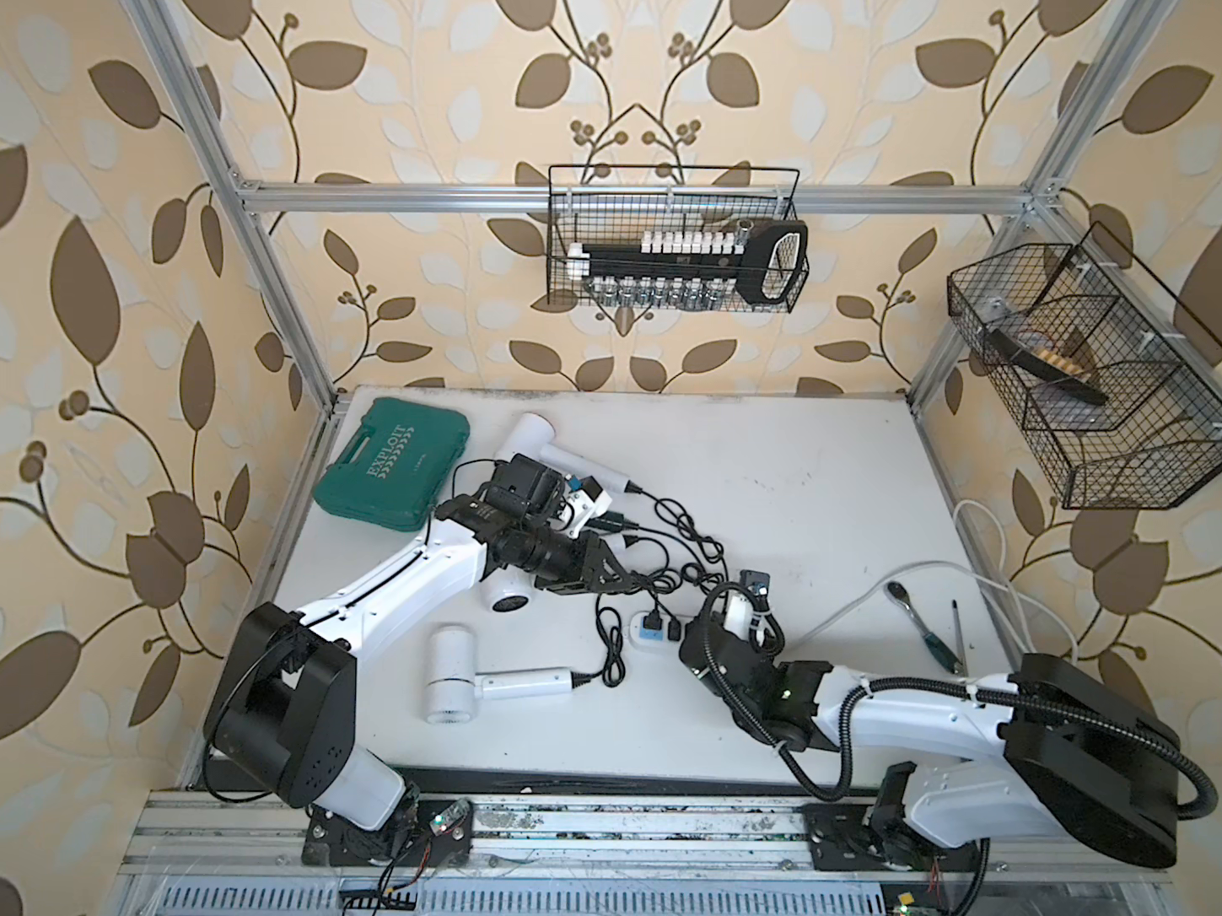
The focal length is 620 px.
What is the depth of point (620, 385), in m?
1.250
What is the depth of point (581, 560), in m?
0.719
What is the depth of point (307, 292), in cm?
109.5
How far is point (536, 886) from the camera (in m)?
0.723
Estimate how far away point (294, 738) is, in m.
0.437
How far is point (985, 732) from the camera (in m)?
0.466
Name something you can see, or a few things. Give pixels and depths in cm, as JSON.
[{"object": "black brush in basket", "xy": [1060, 369], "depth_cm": 76.2}, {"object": "black white socket set", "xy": [767, 263], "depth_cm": 85.7}, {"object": "green plastic tool case", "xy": [391, 466], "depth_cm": 105.6}]
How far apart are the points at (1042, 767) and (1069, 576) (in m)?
0.600
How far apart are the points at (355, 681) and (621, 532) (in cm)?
60.2
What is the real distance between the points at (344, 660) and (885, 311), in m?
1.054
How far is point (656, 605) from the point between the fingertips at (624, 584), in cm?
9.1
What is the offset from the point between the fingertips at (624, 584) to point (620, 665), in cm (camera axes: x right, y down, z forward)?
-0.1, 13.1, 8.2
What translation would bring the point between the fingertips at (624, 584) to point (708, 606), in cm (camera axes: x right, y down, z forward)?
8.2, -0.3, -13.4
